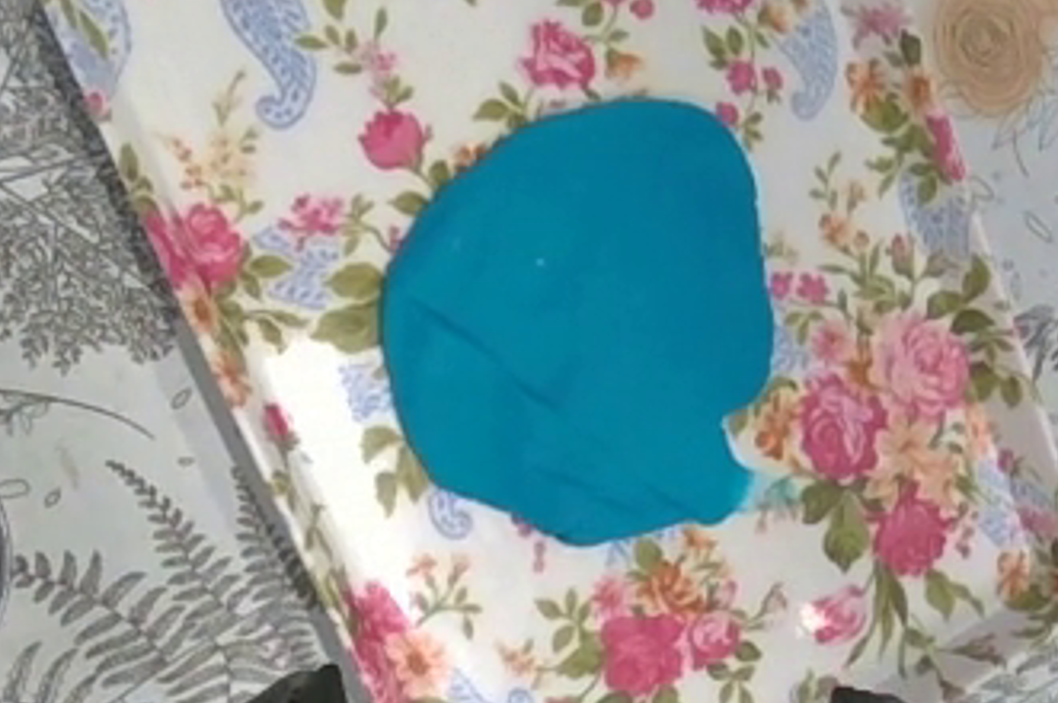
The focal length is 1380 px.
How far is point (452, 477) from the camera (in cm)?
34.7
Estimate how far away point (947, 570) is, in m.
0.412
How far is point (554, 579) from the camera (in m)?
0.363
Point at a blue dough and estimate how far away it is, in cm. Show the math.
Position in the image: (580, 311)
Opposite edges: (549, 118), (606, 542)
Size in pixels = √((606 − 549)² + (542 − 118)²) = 428 px
Physical size ≈ 11.0 cm
Depth = focal length × physical size ÷ size in pixels = 1380 × 11.0 ÷ 428 = 35.5 cm
